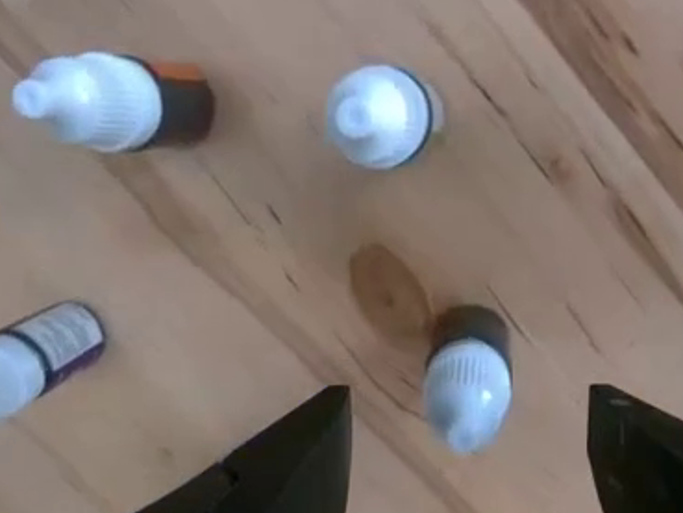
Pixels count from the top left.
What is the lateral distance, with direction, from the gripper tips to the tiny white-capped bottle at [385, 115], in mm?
16 millimeters to the left
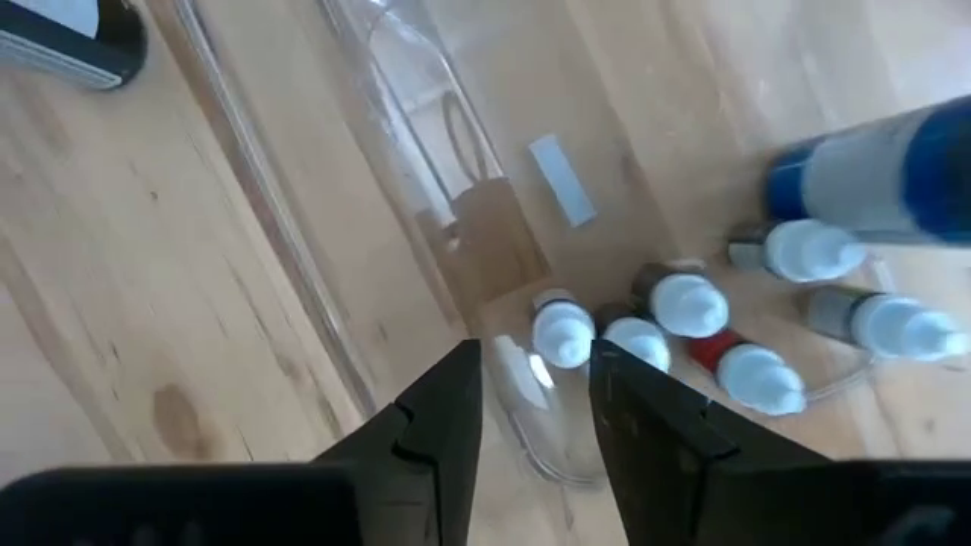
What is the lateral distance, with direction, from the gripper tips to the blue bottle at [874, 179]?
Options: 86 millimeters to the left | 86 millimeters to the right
86 millimeters to the right
